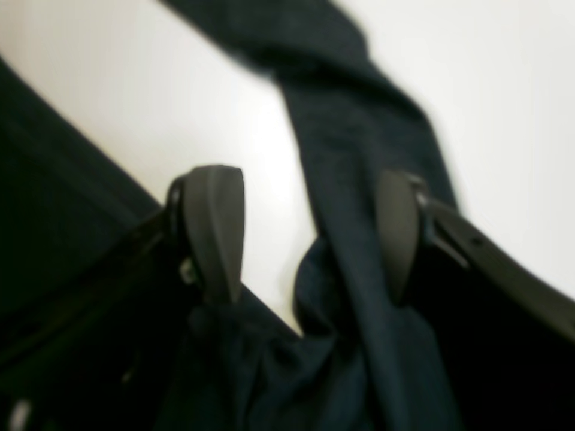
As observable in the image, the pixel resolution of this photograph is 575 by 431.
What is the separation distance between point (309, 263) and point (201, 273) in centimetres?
10.3

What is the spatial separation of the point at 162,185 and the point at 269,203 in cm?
6.4

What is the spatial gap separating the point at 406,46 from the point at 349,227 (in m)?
0.158

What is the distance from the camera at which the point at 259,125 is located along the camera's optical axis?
21.7 centimetres

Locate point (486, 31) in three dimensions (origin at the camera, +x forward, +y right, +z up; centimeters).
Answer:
(25.4, 16.1, 14.9)

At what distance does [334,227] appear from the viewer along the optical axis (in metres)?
0.186

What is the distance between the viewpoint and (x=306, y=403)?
159 millimetres

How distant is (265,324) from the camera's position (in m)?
0.171

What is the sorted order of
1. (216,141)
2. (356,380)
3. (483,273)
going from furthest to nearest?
(216,141), (356,380), (483,273)

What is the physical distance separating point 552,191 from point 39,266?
0.312 metres

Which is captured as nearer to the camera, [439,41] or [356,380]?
[356,380]

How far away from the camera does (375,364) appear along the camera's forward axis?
0.526 ft

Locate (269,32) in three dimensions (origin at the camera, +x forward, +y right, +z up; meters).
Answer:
(0.234, -0.012, 0.130)

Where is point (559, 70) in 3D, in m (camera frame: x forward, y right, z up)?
(0.242, 0.214, 0.114)

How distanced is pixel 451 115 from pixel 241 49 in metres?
0.155

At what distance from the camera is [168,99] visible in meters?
0.221

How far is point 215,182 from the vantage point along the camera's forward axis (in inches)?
3.44

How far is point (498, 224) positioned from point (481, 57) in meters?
0.139

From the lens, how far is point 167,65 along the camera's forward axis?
0.756 ft

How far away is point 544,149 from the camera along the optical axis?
21.5 cm

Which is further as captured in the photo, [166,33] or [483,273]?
[166,33]

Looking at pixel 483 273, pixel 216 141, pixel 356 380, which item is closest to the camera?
pixel 483 273

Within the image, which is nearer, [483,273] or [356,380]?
[483,273]
